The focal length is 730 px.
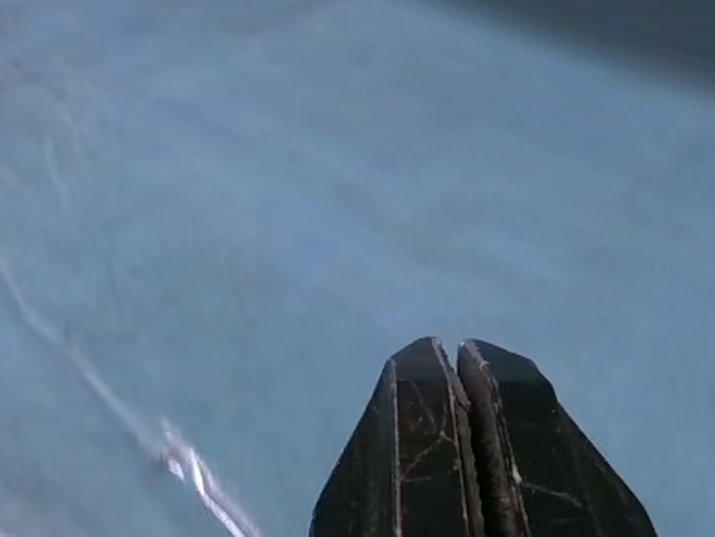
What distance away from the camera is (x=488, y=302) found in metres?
0.20

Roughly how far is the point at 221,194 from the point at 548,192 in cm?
10.5

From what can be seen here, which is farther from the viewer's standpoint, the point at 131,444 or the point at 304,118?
the point at 304,118

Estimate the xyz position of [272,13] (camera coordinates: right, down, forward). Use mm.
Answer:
(-39, -119, 343)

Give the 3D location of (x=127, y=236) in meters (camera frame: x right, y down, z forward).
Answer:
(-0.067, -0.009, 0.212)

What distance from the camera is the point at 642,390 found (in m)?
0.17

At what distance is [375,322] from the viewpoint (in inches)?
7.40

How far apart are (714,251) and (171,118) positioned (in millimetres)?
187

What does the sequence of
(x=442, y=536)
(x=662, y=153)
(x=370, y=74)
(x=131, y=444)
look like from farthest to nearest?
(x=370, y=74) > (x=662, y=153) > (x=131, y=444) > (x=442, y=536)

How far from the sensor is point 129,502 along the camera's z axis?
14.8 centimetres

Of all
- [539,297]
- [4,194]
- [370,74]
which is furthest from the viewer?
[370,74]

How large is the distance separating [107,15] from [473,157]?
7.57 inches

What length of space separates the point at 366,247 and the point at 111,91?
0.438 ft

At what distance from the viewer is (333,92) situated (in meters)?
0.28

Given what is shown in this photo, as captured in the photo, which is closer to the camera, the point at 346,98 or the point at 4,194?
the point at 4,194

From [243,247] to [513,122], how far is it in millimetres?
118

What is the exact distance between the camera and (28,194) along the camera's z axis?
0.744 feet

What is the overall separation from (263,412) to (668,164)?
169mm

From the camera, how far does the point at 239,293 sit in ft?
0.64

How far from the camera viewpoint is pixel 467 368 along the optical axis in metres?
0.09

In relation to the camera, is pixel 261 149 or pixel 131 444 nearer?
pixel 131 444

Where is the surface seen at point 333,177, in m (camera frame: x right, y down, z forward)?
(-0.008, -0.029, 0.238)

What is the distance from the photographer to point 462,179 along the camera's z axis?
24.0 centimetres
